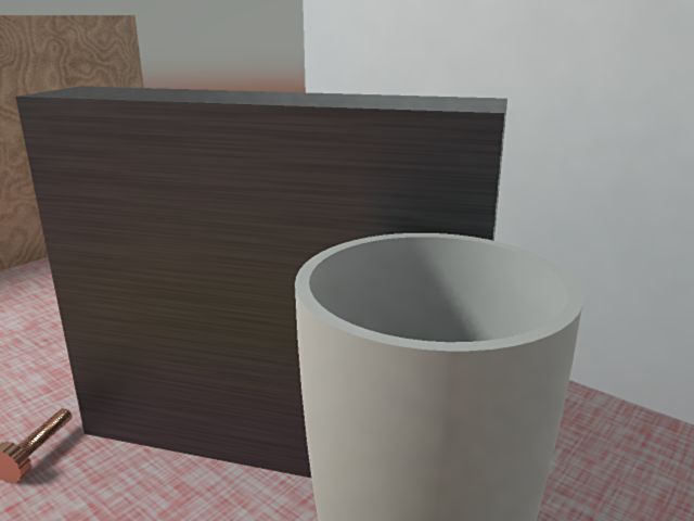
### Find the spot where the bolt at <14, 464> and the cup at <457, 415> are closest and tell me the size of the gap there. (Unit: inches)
6.0 inches

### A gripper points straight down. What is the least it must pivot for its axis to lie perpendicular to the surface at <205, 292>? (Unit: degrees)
90 deg

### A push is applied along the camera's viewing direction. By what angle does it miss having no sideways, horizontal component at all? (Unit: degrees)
68 deg

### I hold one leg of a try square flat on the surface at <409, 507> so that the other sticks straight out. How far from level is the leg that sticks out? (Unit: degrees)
3 deg

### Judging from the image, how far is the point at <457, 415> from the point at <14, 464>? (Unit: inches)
9.0 inches

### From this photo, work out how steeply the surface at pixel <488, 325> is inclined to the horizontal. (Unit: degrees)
88 deg

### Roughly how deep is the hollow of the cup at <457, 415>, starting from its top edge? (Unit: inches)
4.8 inches

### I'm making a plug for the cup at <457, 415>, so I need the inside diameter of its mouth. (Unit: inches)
3.0 inches

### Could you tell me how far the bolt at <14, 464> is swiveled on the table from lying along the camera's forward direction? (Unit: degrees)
16 deg

